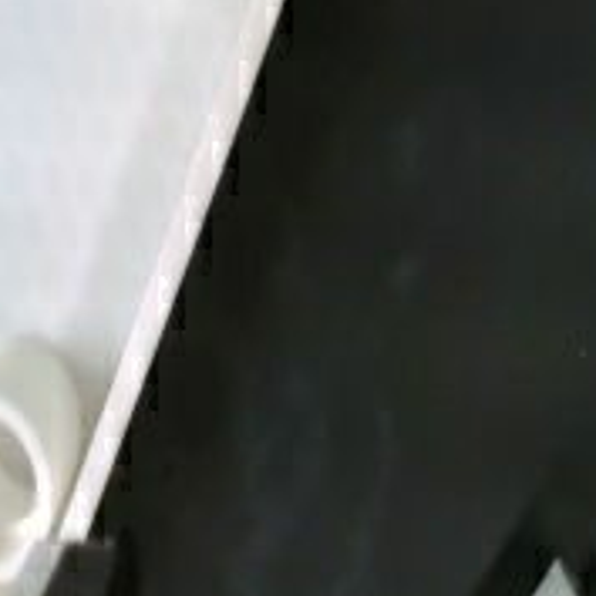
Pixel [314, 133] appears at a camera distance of 16.6 cm.
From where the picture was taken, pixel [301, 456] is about 18.4 cm away.
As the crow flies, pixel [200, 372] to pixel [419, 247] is 7.6 cm.
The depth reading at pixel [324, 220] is 17.1 cm.
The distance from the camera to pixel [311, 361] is 17.8 cm.
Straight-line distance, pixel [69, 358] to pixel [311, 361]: 7.6 cm.
